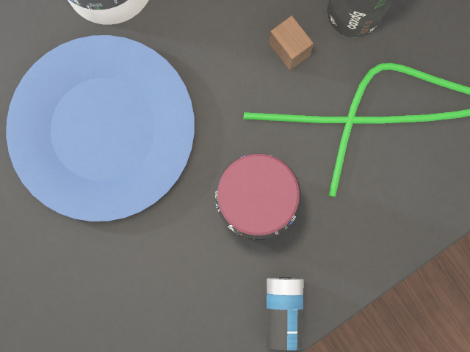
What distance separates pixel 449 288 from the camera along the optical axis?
4.377 ft

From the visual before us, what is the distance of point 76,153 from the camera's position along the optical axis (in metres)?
0.62

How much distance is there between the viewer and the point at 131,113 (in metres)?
0.62

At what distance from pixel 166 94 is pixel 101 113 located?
0.07 meters

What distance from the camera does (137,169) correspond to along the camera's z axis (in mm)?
618

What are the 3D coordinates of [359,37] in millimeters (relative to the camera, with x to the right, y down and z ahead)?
(119, -133, 624)

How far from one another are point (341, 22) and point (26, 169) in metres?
0.32

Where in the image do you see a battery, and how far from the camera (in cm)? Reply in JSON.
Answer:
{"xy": [284, 314], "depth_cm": 57.2}

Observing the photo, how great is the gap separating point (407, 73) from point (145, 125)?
25.5cm

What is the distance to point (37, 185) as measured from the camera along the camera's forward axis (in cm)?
60.9

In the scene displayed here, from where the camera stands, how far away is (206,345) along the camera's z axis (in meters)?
0.60

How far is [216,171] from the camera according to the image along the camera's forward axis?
0.62m

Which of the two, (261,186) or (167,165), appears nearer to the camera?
(261,186)

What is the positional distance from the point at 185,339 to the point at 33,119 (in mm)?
251

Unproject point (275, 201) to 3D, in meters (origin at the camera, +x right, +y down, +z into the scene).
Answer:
(0.031, 0.020, 0.512)

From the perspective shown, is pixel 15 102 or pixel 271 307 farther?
pixel 15 102

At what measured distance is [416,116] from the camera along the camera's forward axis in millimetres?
615

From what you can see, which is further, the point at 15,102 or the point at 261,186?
the point at 15,102
